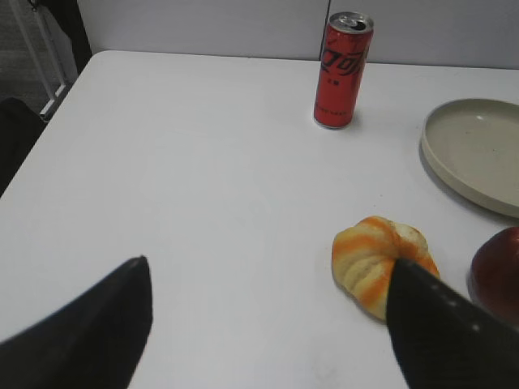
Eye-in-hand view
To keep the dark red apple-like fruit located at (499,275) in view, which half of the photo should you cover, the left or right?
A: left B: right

A

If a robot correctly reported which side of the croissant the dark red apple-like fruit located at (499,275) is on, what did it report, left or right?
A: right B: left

A

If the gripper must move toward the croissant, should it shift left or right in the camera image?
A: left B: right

B

